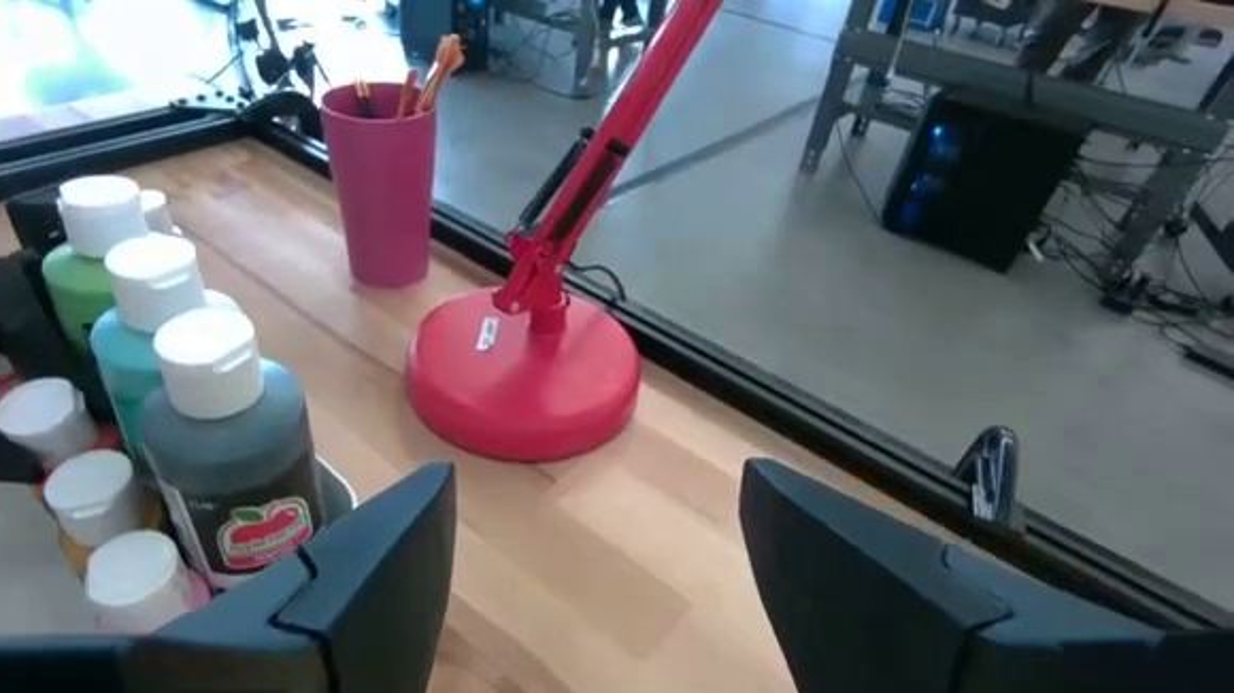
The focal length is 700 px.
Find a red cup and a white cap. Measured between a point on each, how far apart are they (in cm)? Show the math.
Red cup: pixel (379, 147), depth ≈ 44.0 cm
White cap: pixel (205, 339), depth ≈ 19.7 cm
Difference in the image plane ≈ 13.5 cm
Depth difference = 44.0 - 19.7 = 24.3 cm
Straight-line distance = √(difference in the image plane² + depth difference²) = √(13.5² + 24.3²) = 27.8 cm
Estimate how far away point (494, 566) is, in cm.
34.2
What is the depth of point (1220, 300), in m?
2.244
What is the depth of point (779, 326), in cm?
200.2
